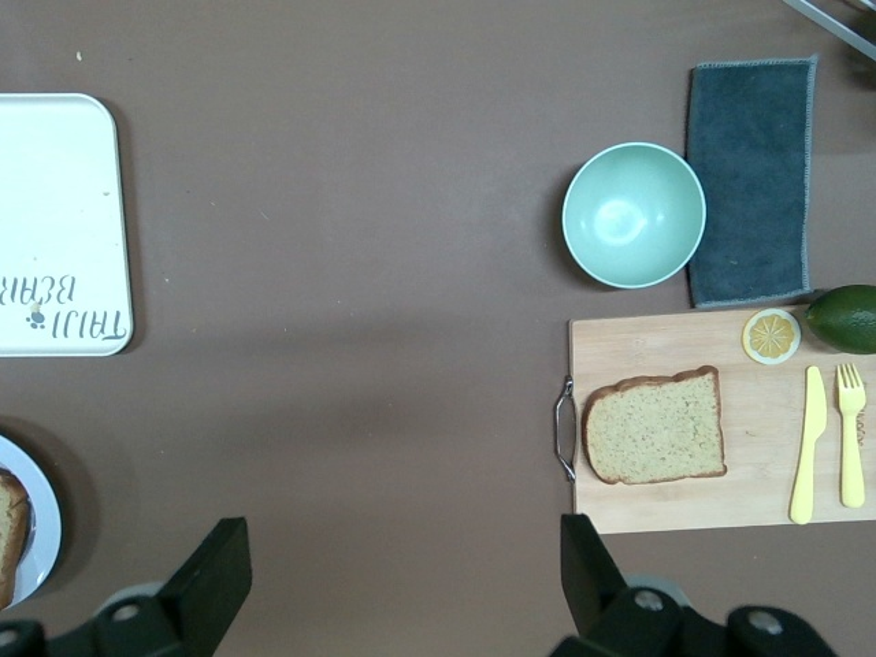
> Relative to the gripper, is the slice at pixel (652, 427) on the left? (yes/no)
No
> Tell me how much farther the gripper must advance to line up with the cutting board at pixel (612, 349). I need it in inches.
Approx. 15.1 in
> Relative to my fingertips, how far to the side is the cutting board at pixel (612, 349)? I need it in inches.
Right by 7.6 in
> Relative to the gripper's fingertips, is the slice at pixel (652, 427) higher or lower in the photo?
Higher
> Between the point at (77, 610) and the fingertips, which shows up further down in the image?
The point at (77, 610)
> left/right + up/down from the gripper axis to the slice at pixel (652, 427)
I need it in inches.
Right by 9.2 in; down by 3.3 in
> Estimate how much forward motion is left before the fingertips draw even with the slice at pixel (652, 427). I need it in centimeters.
Approx. 37.4 cm
